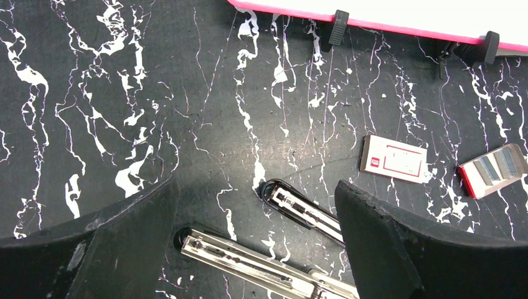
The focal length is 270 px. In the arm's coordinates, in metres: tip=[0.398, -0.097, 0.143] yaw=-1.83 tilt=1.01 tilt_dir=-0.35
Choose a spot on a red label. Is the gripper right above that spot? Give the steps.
Red label: at (375, 162)
Where the gripper would land: (238, 185)
Error right in the picture: about 0.144 m
Error up in the picture: about 0.024 m
Picture right, in the arm's axes = (cos(yaw), sin(yaw)) = (cos(-1.83), sin(-1.83)) = (-0.256, -0.967)
Picture up, in the arm's axes = (-sin(yaw), cos(yaw)) = (0.967, -0.256)
Move = error right * picture right + error up * picture up = 0.144 * (-0.256, -0.967) + 0.024 * (0.967, -0.256) = (-0.014, -0.145) m
New position = tip + move = (0.398, -0.097) + (-0.014, -0.145) = (0.384, -0.242) m
Distance to move = sqrt((-0.014)^2 + (-0.145)^2) = 0.146 m
Lined up (within 0.02 m)? 0.146 >= 0.02, so no
